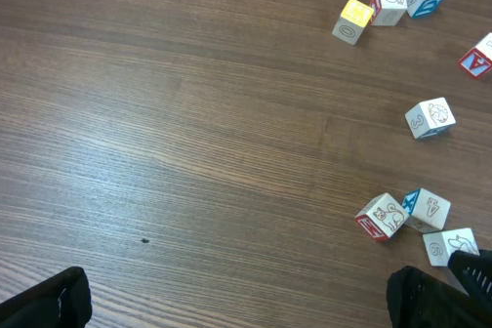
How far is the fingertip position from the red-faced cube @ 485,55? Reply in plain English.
From the end effector fingertips to the red-faced cube @ 485,55 it is 15.5 inches.
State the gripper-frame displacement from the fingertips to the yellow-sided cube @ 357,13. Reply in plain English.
Expressed in the hand's own frame, the displacement to the yellow-sided cube @ 357,13 is 4.9 inches right, 3.0 inches up and 12.5 inches forward.
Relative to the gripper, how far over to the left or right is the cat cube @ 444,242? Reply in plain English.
To line the gripper up with the cat cube @ 444,242, it needs to move 7.1 inches right.
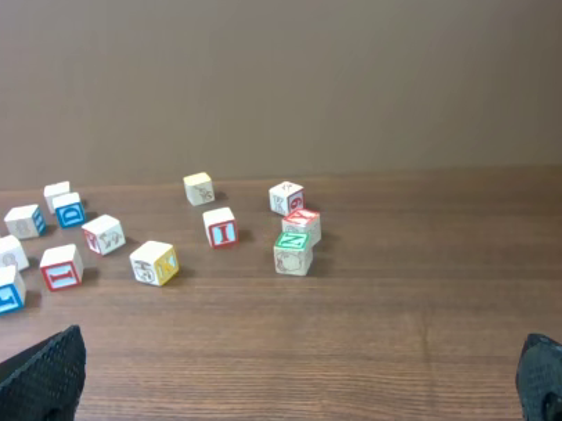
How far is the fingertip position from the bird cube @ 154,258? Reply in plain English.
From the end effector fingertips to the bird cube @ 154,258 it is 13.9 inches.
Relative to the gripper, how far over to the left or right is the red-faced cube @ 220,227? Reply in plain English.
To line the gripper up with the red-faced cube @ 220,227, it needs to move 3.5 inches left.
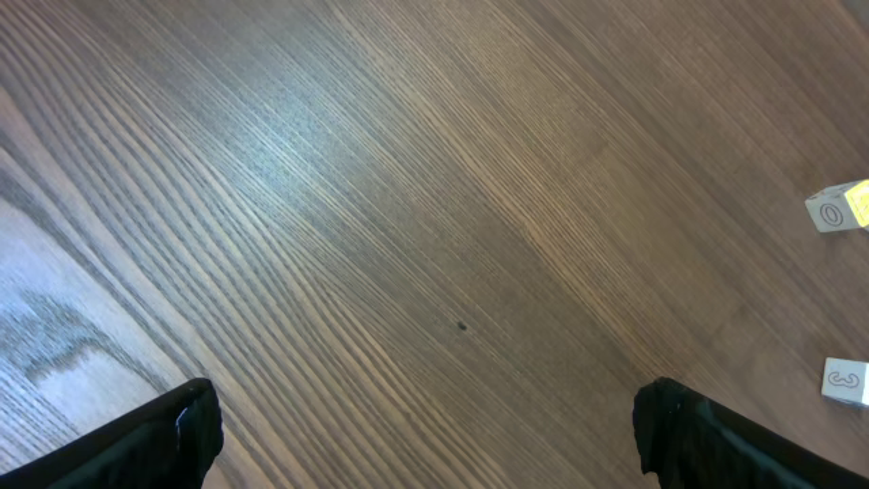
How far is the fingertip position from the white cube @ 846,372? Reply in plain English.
From the end effector fingertips to the white cube @ 846,372 it is 15.7 inches.
